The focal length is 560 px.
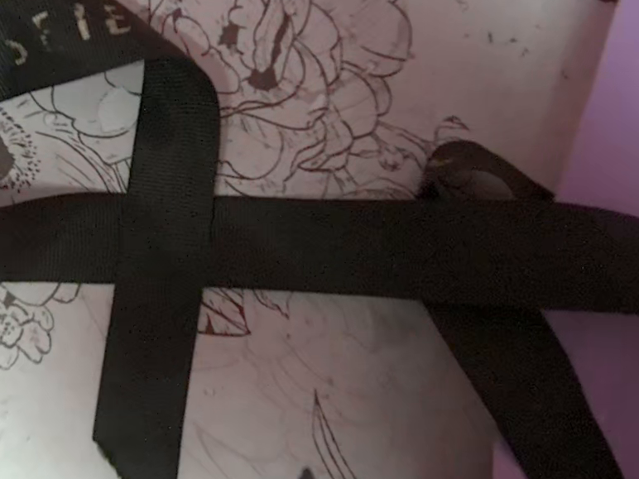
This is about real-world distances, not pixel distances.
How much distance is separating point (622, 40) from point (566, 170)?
0.036 m

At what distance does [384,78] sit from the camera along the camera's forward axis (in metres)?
0.179

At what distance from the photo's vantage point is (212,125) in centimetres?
16.0

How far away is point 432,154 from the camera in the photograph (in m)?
0.181

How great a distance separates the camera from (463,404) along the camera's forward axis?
0.609 ft

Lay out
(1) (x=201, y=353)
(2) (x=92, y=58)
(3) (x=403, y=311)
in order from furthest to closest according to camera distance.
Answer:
(3) (x=403, y=311), (1) (x=201, y=353), (2) (x=92, y=58)

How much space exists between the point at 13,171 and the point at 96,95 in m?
0.032

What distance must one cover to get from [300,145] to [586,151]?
7.2cm

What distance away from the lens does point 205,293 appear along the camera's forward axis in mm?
160

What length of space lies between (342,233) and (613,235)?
64mm

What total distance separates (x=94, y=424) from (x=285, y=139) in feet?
0.309

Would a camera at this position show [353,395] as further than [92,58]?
Yes

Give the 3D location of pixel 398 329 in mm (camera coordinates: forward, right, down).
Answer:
(179, 20, 24)

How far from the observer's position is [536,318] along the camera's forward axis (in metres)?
0.172

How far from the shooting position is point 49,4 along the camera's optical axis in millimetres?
136

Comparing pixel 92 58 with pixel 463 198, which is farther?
pixel 463 198

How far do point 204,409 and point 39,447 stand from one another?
0.048 meters

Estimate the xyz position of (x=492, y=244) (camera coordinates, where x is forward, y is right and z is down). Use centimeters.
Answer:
(16.4, 4.0, 0.1)

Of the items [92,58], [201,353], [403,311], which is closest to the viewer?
[92,58]

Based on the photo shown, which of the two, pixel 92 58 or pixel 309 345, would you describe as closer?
pixel 92 58

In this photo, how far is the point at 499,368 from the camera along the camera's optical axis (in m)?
0.168

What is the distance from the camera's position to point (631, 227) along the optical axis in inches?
6.90

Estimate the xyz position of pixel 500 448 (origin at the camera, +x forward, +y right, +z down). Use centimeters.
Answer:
(16.8, 4.2, 4.9)
